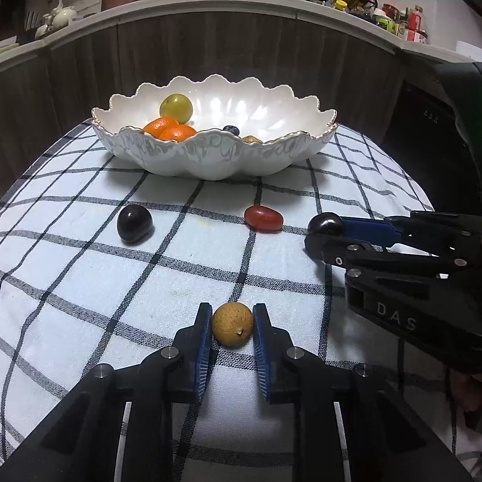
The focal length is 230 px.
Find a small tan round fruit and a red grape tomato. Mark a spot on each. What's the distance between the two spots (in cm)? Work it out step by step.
Small tan round fruit: at (232, 324), depth ≈ 10.2 cm
Red grape tomato: at (263, 219), depth ≈ 16.8 cm
Difference in the image plane ≈ 6.3 cm
Depth difference = 16.8 - 10.2 = 6.6 cm
Straight-line distance = sqrt(difference in the image plane^2 + depth difference^2) = sqrt(6.3^2 + 6.6^2) = 9.1 cm
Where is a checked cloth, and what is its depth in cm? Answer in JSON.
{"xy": [86, 297], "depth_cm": 12.7}
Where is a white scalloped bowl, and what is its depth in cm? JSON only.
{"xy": [213, 159], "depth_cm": 15.4}
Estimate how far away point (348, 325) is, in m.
0.127
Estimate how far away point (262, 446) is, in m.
0.082
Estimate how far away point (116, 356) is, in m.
0.106
